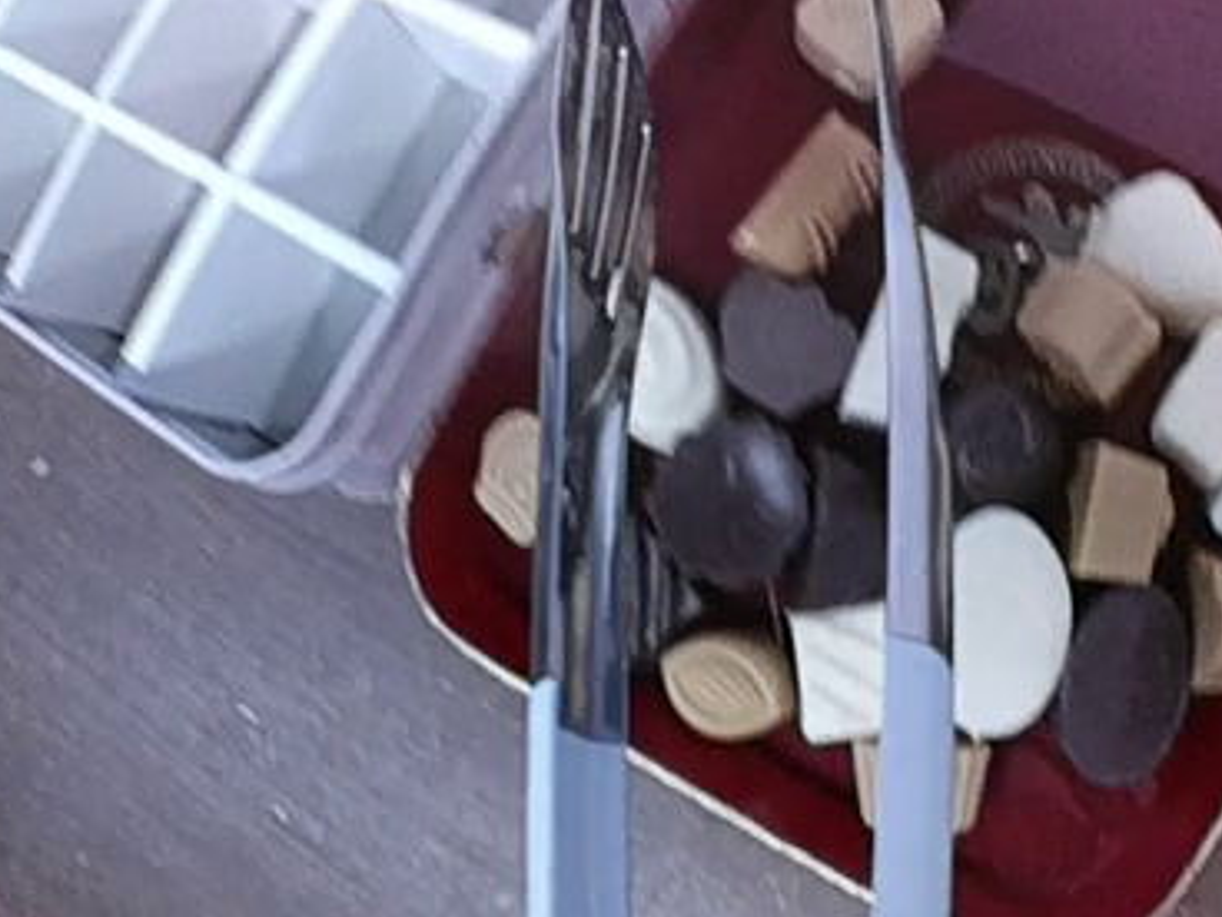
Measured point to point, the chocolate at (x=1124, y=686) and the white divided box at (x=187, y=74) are 0.222 meters apart.
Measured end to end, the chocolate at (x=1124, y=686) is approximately 0.037 meters.
